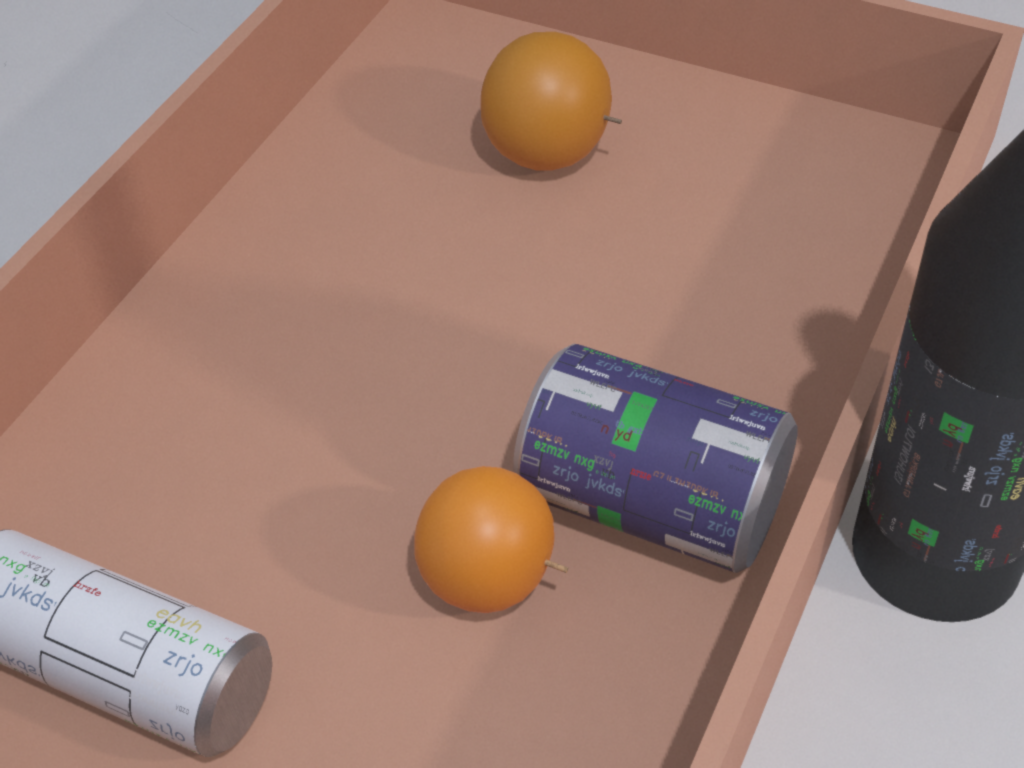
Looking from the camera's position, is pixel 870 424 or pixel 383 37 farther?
pixel 383 37

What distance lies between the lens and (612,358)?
662mm

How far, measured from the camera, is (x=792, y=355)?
0.75m

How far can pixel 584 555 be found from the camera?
67.4cm

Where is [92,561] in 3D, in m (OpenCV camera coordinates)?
(-0.193, 0.082, 0.679)

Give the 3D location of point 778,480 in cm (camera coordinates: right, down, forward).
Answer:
(11.7, 4.2, 64.9)

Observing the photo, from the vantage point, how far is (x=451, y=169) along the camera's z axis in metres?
0.85

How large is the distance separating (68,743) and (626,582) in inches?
9.80

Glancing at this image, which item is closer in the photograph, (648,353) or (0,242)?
(648,353)

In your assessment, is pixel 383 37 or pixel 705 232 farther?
pixel 383 37

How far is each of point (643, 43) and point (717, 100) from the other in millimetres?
65

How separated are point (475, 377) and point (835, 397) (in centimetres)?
18.0

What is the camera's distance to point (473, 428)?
725 mm

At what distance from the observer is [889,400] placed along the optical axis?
0.60 m

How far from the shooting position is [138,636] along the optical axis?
1.936 ft

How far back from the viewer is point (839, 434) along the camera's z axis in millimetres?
624

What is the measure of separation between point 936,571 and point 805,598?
57 mm

